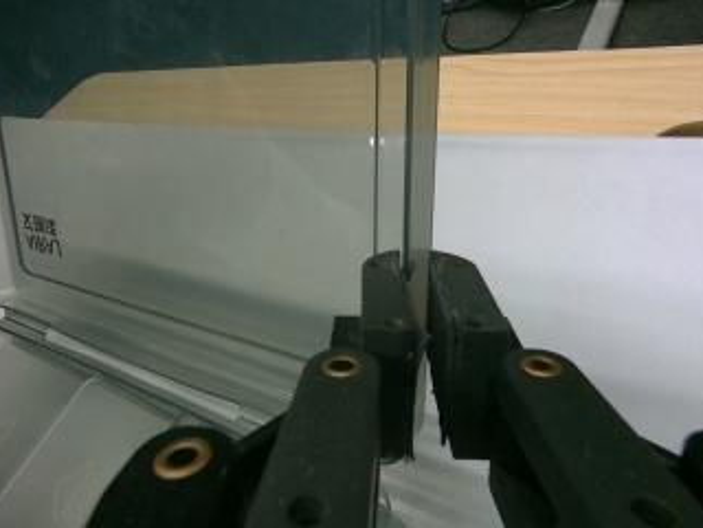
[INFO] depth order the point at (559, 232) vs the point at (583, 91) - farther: The point at (583, 91).
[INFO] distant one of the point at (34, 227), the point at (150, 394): The point at (34, 227).
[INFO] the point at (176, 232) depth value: 16.8 centimeters.
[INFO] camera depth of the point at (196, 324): 17.7 centimeters.
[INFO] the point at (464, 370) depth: 7.5 centimeters.
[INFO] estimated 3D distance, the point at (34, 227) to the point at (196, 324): 7.8 centimeters.
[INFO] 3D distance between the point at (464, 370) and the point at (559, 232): 11.6 centimeters.
